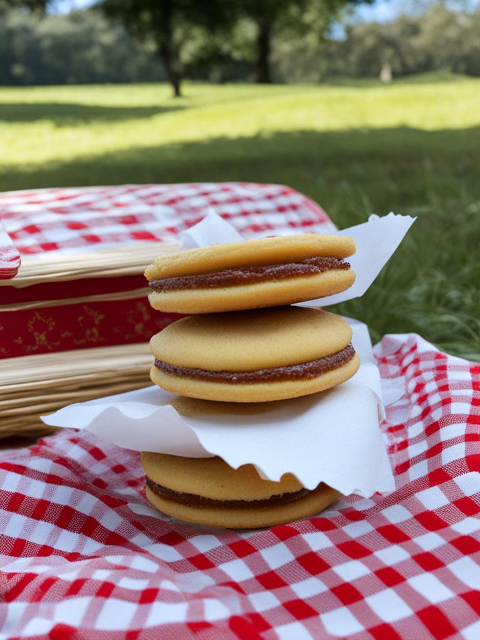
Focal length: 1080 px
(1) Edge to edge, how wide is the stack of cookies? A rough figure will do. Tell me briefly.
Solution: Around 0.06 meters across.
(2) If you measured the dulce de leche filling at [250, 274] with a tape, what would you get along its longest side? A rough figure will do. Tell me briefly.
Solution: Somewhere around 0.06 meters.
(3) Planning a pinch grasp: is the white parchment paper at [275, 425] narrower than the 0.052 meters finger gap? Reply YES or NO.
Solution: NO
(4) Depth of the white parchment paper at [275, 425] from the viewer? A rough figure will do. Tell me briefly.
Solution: Maybe 0.33 meters.
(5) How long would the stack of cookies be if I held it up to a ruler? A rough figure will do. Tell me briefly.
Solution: Approximately 0.09 meters.
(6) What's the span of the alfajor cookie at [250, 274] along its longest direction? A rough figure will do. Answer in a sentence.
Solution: It comes to about 0.06 meters.
